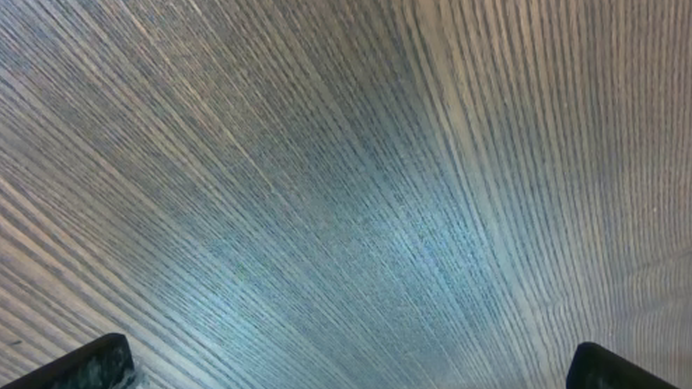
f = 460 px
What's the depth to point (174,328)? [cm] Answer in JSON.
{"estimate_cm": 18.4}
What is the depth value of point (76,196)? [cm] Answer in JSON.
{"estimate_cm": 14.1}
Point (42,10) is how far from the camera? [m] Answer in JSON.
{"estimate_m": 0.110}
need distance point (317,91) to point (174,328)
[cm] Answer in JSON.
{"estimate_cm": 11.6}
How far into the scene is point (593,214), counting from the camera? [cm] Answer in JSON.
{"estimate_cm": 17.7}
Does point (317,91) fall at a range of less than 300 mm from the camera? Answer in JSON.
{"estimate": true}
